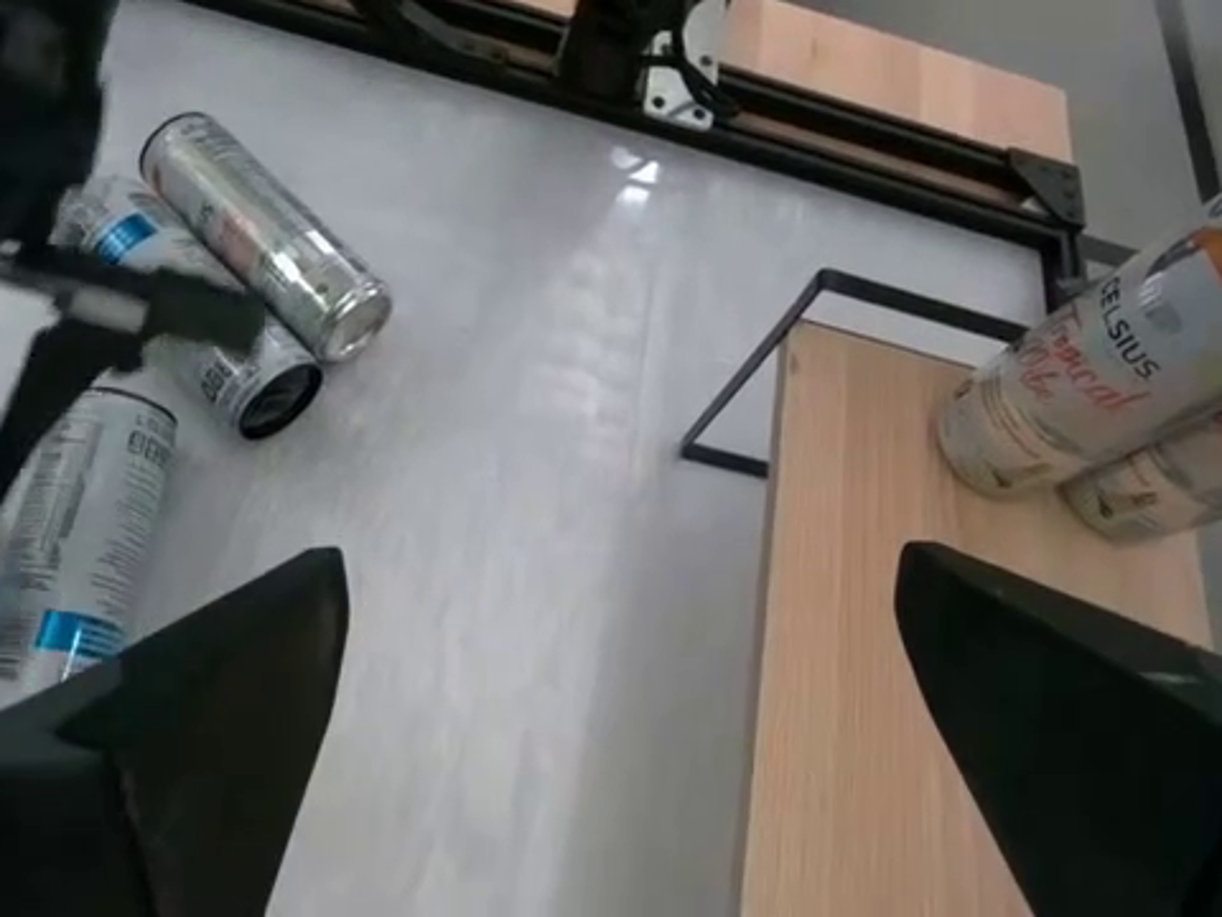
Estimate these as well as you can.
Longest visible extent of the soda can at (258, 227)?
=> 0.168 m.
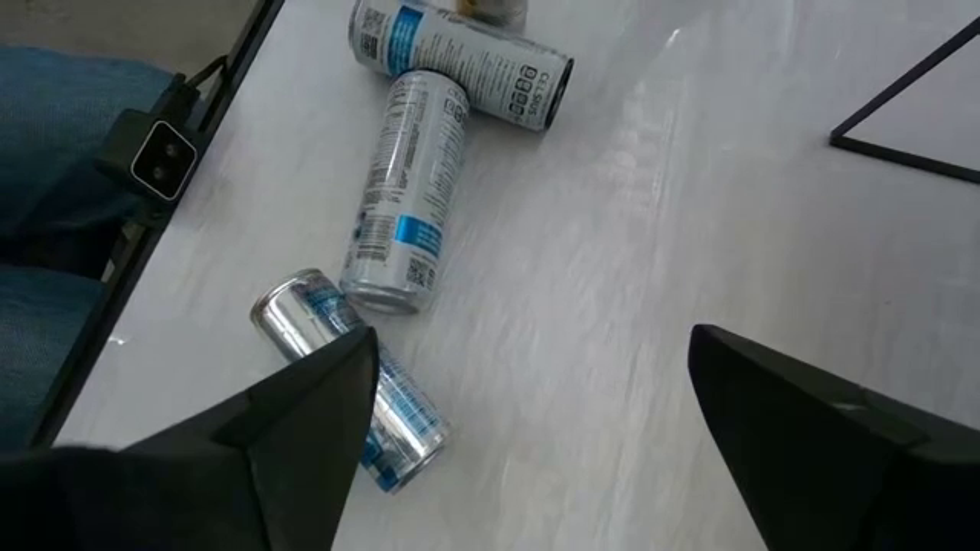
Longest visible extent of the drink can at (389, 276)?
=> 0.164 m.
